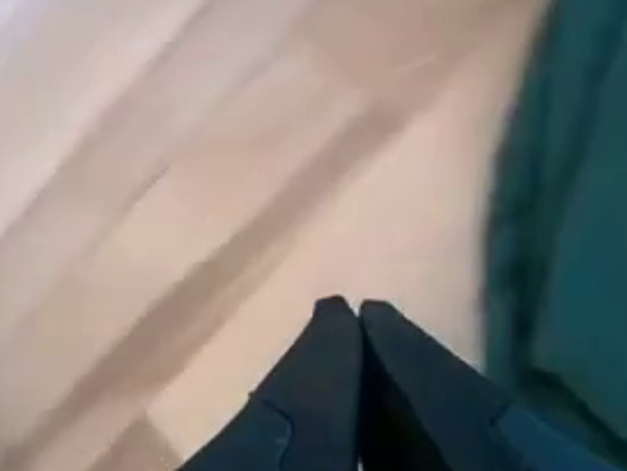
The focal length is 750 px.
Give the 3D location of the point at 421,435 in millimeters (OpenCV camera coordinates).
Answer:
(10, 19, 71)

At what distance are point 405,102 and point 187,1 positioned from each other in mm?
86

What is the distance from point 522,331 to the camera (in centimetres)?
19.1

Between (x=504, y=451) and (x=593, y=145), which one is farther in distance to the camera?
(x=593, y=145)

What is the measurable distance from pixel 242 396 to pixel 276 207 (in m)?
0.06

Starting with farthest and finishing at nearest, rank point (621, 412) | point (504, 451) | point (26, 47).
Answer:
1. point (26, 47)
2. point (621, 412)
3. point (504, 451)

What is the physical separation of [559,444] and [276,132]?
169 mm

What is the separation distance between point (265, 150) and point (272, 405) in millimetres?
158

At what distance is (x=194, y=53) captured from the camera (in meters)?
0.24

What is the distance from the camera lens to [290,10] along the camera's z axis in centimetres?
23.4

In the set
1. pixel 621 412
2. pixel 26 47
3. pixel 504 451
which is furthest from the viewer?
pixel 26 47

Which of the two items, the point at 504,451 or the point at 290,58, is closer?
the point at 504,451

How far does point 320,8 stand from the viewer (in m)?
0.23

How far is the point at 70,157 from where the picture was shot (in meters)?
0.24

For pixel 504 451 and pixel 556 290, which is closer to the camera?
pixel 504 451

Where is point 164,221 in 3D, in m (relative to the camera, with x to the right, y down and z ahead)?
(-0.047, -0.004, 0.228)

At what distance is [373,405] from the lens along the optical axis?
0.09 m

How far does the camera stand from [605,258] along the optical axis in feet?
0.61

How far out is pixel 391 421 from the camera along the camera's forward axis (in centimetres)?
8.3

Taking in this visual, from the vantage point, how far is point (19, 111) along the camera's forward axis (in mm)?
255

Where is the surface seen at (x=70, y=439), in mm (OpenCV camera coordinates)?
(-73, 61, 219)

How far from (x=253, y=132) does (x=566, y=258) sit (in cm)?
9.7
